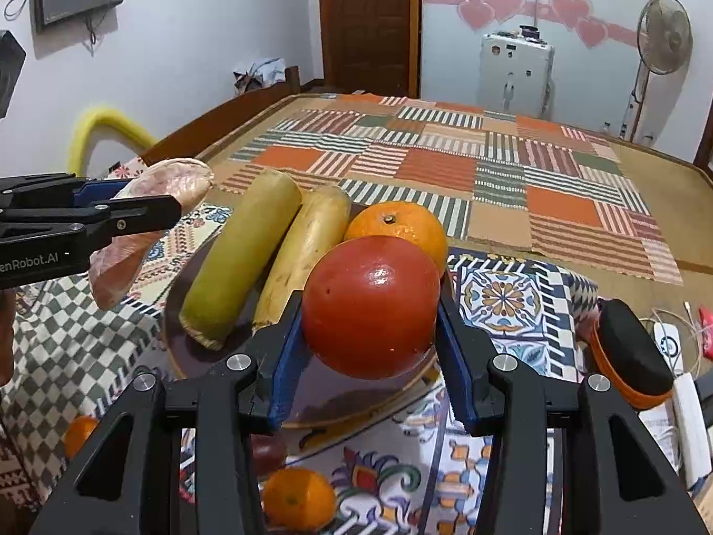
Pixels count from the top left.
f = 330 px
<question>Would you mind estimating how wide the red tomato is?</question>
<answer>~0.042 m</answer>
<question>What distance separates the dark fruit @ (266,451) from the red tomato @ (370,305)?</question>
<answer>~0.108 m</answer>
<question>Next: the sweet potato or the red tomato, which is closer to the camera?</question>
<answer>the red tomato</answer>
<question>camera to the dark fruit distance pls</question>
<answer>~0.125 m</answer>
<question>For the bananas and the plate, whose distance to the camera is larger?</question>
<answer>the bananas</answer>
